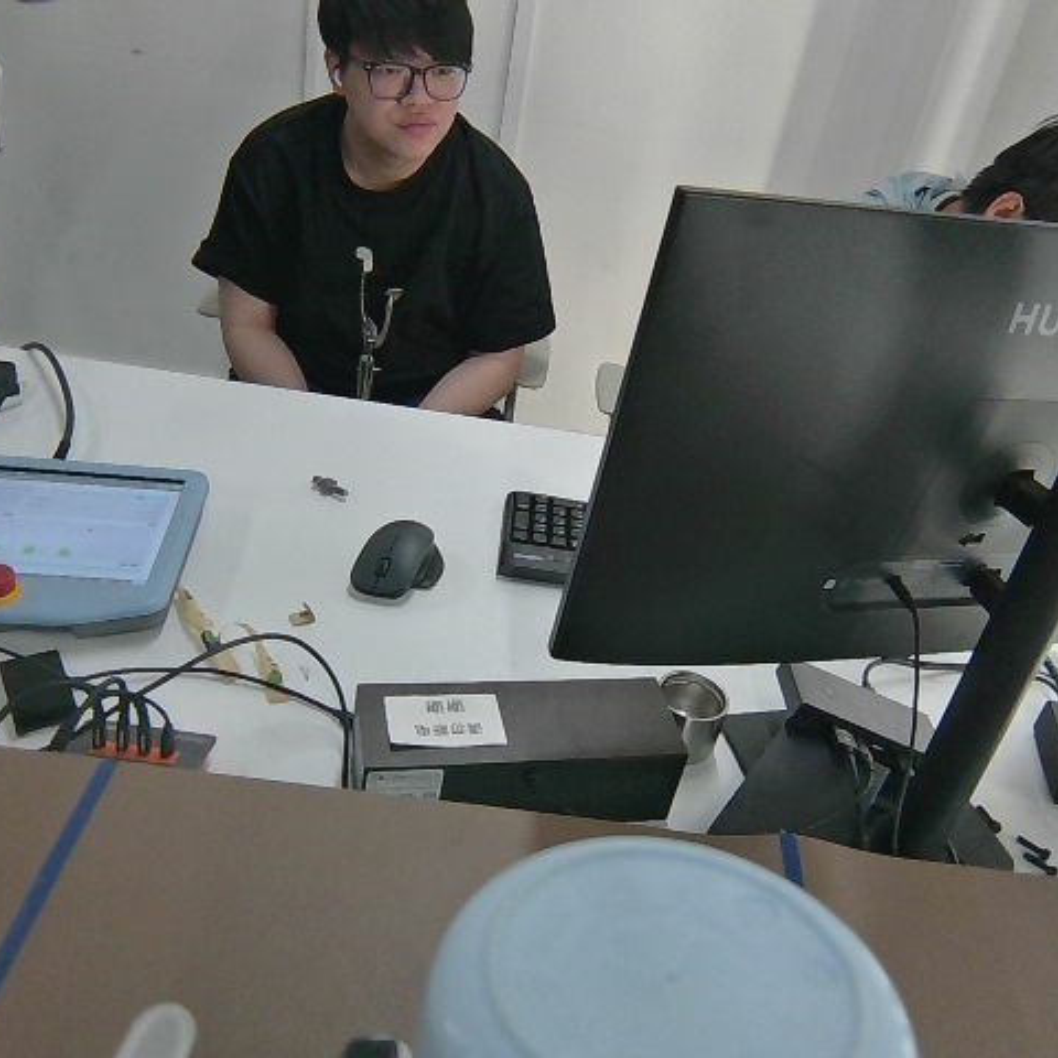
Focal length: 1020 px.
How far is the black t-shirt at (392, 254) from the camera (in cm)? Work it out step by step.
True size ≈ 45.8 cm
Edges: (267, 121), (485, 352)
Apparent size = √((485 − 267)² + (352 − 121)²) = 318 px
Depth = focal length × true size ÷ apparent size = 1020 × 45.8 ÷ 318 = 146.9 cm
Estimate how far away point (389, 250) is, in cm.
150.6
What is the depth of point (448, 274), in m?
1.530
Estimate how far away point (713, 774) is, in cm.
79.0
